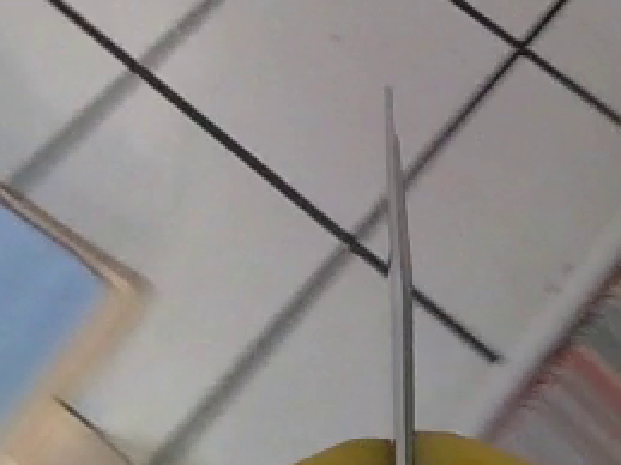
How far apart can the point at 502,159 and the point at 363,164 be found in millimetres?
50

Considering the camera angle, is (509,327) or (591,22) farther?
(591,22)

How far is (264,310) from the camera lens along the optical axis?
316 mm

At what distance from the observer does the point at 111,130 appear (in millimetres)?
334

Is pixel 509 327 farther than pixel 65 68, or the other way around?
pixel 65 68

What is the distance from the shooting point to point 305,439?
30.4 cm

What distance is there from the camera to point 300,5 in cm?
35.0

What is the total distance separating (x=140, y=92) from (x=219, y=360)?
0.10m

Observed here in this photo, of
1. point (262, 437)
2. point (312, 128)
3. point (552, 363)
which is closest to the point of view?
point (552, 363)

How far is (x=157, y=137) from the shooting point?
333 millimetres

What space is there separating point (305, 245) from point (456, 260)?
0.05 m

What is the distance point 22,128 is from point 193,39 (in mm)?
67

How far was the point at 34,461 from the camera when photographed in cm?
29.8

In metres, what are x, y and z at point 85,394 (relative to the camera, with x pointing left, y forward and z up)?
(0.070, 0.306, -0.050)

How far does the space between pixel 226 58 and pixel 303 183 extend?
0.06 m

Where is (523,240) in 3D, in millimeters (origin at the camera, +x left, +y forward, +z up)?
(-74, 325, -3)

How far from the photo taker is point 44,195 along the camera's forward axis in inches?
12.86

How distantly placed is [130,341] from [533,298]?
0.13 meters

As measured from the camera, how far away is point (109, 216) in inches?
12.77

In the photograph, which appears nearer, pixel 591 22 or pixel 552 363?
pixel 552 363

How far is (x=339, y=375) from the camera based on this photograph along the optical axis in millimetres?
310

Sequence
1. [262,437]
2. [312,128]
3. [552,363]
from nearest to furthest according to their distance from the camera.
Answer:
1. [552,363]
2. [262,437]
3. [312,128]

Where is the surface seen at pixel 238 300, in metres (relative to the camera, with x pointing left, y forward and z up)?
(0.023, 0.317, -0.022)
